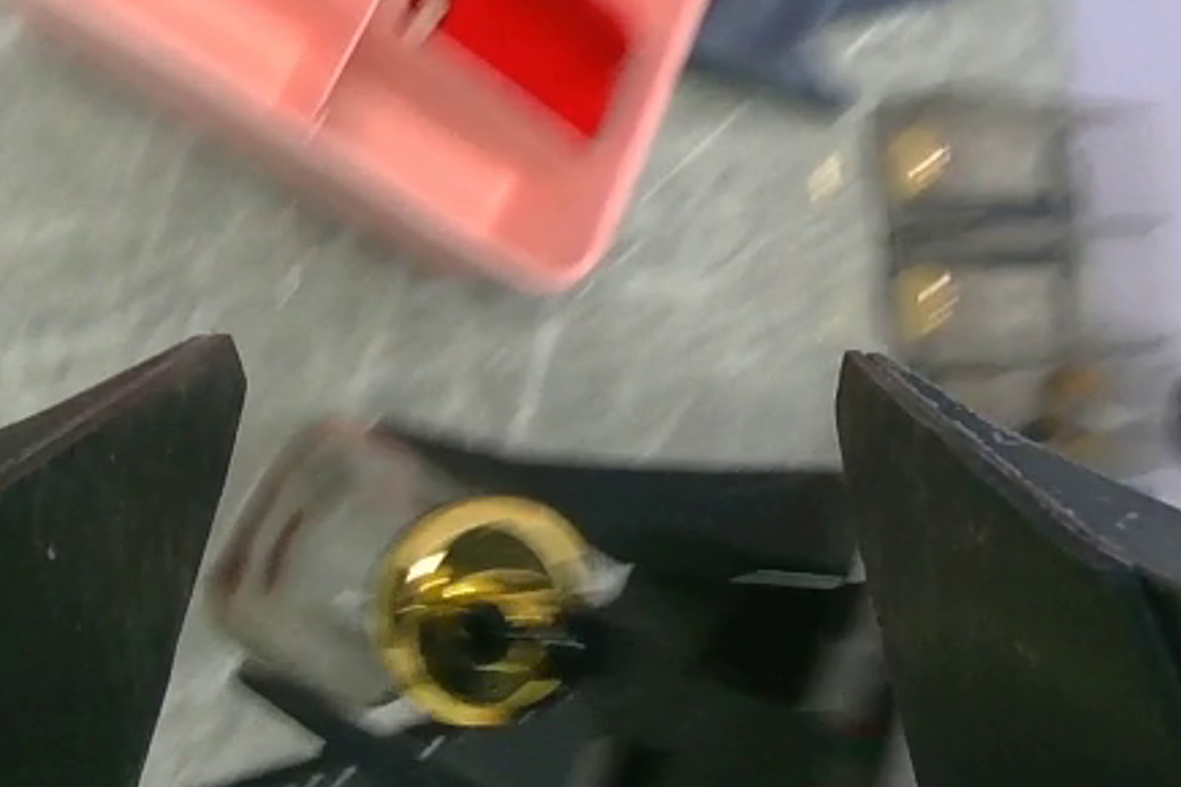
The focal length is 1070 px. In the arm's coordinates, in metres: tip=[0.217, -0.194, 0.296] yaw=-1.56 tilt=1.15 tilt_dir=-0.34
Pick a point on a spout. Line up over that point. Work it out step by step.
Spout: at (473, 614)
Going straight down, the gripper lands at: (82, 384)
Offset right in the image ≈ 0.009 m
Offset up in the image ≈ -0.039 m
Image right, in the arm's axes = (cos(yaw), sin(yaw)) = (cos(-1.56), sin(-1.56)) = (0.011, -1.000)
Image up, in the arm's axes = (-sin(yaw), cos(yaw)) = (1.000, 0.011)
Move = offset right × image right + offset up × image up = 0.009 × (0.011, -1.000) + (-0.039) × (1.000, 0.011) = (-0.039, -0.009) m
New position = tip + move = (0.217, -0.194) + (-0.039, -0.009) = (0.178, -0.203) m
Length of the move = √((-0.039)² + (-0.009)²) = 0.040 m
Lined up before the move (within 0.02 m)? 0.040 ≥ 0.02, so no
